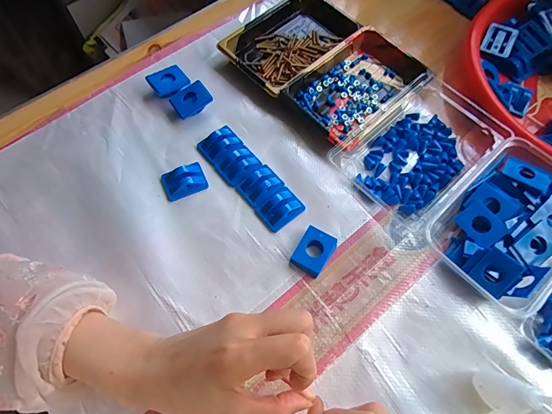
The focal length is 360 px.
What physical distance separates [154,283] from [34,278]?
0.328 ft

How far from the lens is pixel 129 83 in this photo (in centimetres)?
44.8

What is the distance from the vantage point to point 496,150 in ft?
1.27

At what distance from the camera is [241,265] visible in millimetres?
363

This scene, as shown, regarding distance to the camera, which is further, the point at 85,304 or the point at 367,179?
the point at 367,179

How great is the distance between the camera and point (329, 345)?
1.085 ft

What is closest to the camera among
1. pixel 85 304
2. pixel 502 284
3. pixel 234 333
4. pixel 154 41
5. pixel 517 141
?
pixel 234 333

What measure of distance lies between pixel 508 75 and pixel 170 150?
1.417 ft

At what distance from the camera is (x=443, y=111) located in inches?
17.59

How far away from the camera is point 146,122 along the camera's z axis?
428mm

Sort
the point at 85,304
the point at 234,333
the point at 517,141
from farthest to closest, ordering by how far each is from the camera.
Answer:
the point at 517,141 > the point at 85,304 > the point at 234,333

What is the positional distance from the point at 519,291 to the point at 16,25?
4.854 feet

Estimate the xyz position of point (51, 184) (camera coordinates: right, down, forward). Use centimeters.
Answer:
(-24.5, -2.4, 38.7)

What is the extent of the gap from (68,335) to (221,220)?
17.1 centimetres

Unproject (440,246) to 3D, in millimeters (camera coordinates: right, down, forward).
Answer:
(168, 40, 377)

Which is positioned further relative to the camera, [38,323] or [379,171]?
[379,171]

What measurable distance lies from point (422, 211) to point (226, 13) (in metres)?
0.37

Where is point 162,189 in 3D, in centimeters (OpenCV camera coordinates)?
(-12.4, -1.9, 39.2)

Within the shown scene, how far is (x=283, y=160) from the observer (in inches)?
16.28

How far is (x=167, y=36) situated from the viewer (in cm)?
47.9

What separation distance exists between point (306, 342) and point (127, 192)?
258 mm

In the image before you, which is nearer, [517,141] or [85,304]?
[85,304]

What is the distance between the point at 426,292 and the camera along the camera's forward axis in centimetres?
35.8
